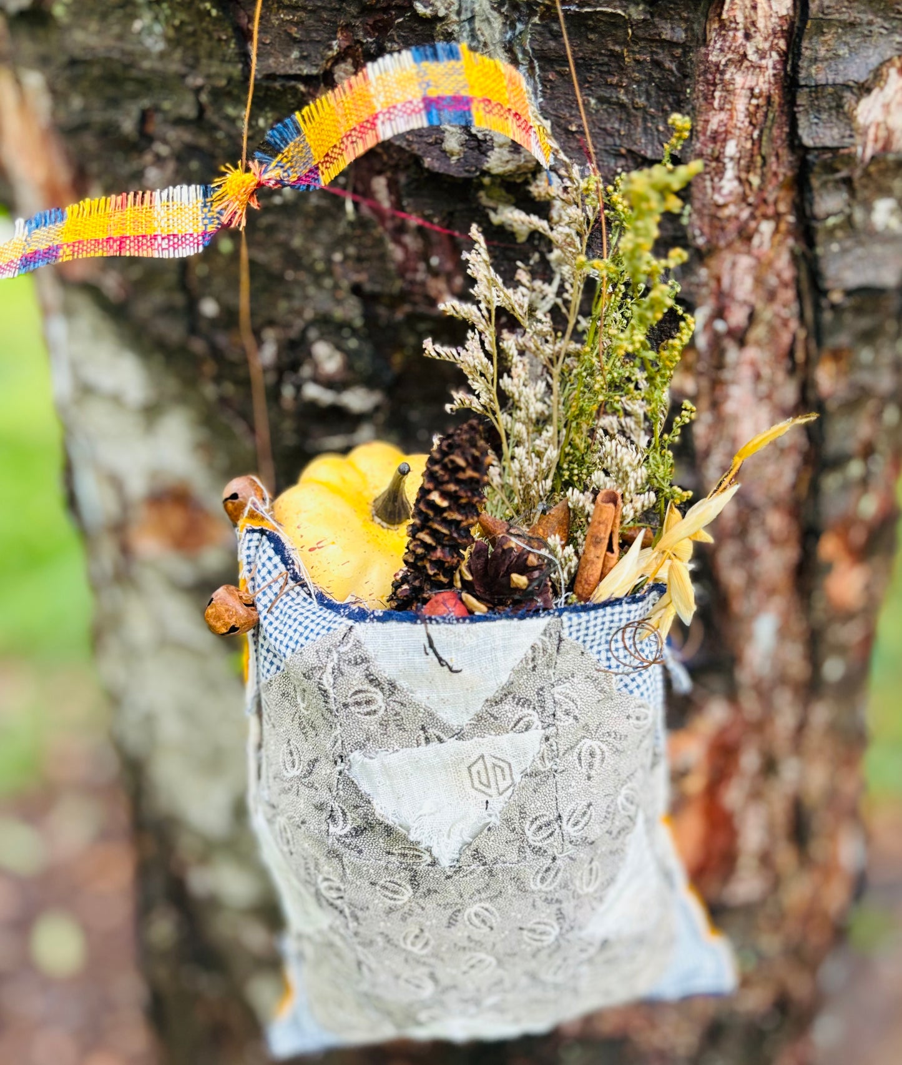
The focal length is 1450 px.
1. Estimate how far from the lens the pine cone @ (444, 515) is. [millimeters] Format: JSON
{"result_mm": 588}
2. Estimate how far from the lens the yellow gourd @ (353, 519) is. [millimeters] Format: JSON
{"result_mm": 653}
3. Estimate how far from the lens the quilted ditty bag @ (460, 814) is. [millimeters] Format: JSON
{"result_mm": 618}
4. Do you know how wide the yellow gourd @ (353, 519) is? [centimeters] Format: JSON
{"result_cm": 7.2}
